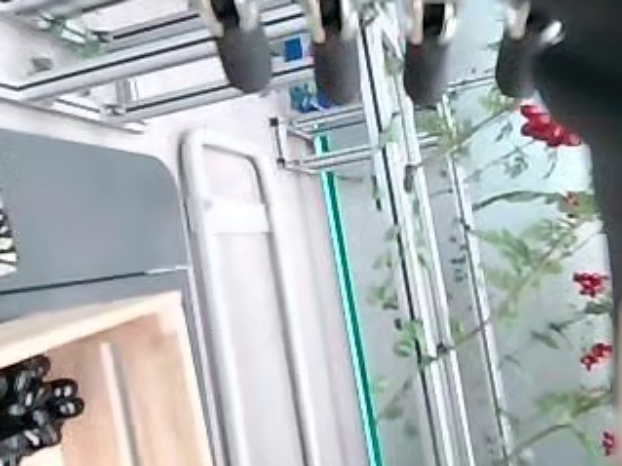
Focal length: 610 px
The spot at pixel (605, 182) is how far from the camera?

Depth: 7.3cm.

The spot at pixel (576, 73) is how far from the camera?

Depth: 6.9cm.

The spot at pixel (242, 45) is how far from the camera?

Depth: 18.0cm.

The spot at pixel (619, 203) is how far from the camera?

Depth: 7.2cm.

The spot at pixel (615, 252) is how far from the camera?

Depth: 7.7cm.

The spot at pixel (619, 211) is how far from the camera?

Depth: 7.3cm.

